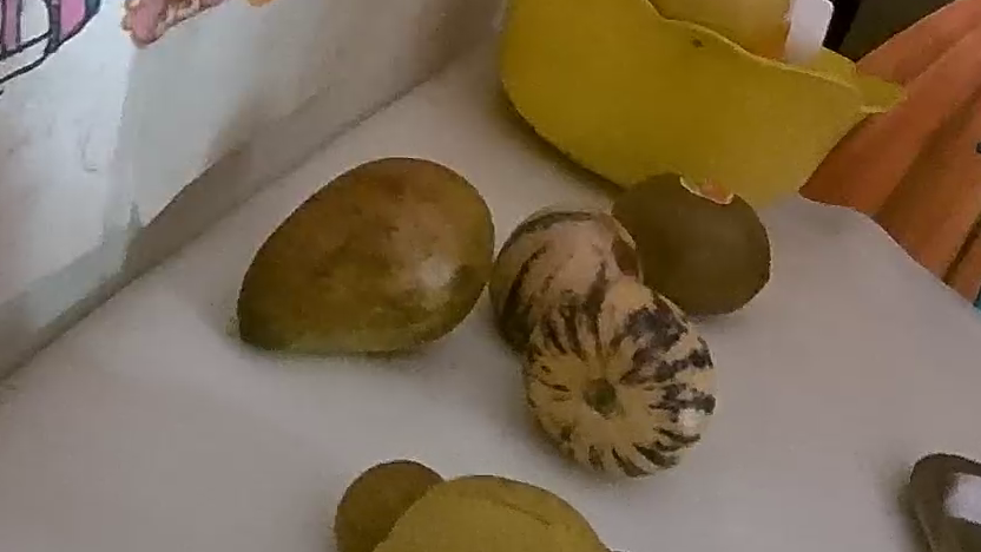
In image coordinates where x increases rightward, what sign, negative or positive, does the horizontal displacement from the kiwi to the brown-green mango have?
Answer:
negative
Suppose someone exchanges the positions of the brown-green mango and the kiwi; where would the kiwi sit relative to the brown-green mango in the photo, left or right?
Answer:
left
